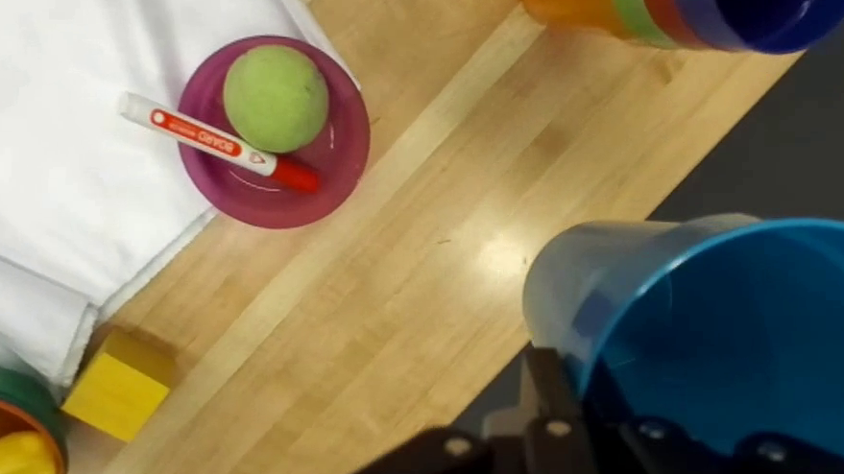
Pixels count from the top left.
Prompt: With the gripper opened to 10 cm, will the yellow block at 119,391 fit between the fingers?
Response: yep

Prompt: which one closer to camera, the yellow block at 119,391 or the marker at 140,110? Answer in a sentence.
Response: Between the marker at 140,110 and the yellow block at 119,391, the nearer to the camera turns out to be the marker.

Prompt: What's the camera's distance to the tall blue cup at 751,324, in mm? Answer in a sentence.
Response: The camera is separated from the tall blue cup at 751,324 by 214 mm.

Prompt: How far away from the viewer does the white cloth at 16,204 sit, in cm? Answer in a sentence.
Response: The camera sees the white cloth at 16,204 at a depth of 45.6 cm.

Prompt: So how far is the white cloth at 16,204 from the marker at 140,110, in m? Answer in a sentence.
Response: From the white cloth at 16,204 to the marker at 140,110 it is 0.132 m.

